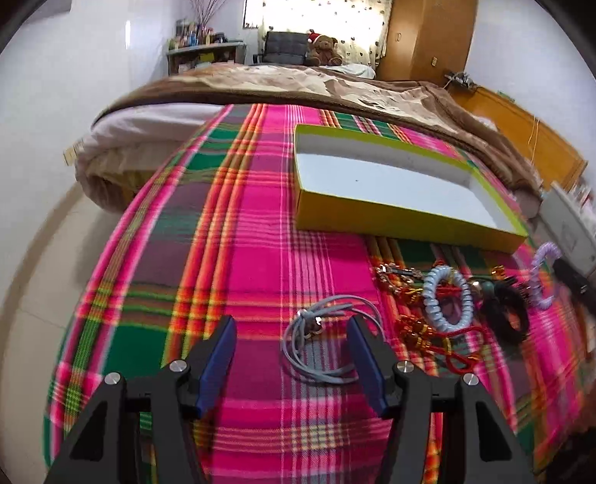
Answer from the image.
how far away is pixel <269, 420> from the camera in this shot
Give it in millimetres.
87 millimetres.
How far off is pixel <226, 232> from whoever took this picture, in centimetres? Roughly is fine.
17 centimetres.
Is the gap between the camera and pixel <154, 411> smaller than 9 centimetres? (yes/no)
Yes.
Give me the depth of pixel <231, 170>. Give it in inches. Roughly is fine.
9 inches.
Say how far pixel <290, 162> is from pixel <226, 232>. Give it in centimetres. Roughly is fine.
12 centimetres.
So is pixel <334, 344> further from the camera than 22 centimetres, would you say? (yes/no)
No.
